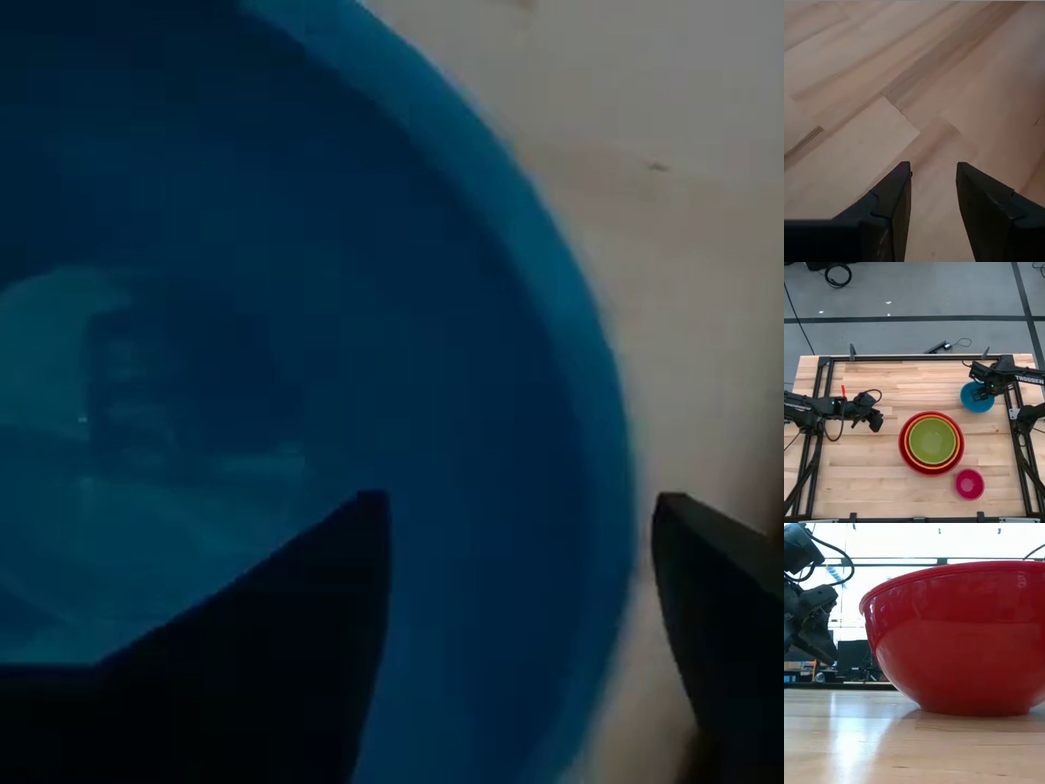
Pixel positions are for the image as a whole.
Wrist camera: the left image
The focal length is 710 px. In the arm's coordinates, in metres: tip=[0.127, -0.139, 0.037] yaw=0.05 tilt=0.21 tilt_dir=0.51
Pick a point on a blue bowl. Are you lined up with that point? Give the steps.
Blue bowl: at (181, 325)
Where the gripper would land: (449, 416)
Gap right in the picture ≈ -0.055 m
Gap up in the picture ≈ 0.022 m
Picture right, in the arm's axes = (cos(yaw), sin(yaw)) = (cos(0.05), sin(0.05)) = (0.999, 0.050)
Picture up, in the arm's axes = (-sin(yaw), cos(yaw)) = (-0.050, 0.999)
Move = gap right × picture right + gap up × picture up = -0.055 × (0.999, 0.050) + 0.022 × (-0.050, 0.999) = (-0.056, 0.019) m
Goal = tip + move = (0.127, -0.139) + (-0.056, 0.019) = (0.071, -0.120) m
Length of the move = √((-0.056)² + 0.019²) = 0.059 m
Lined up (within 0.02 m)? 0.059 ≥ 0.02, so no
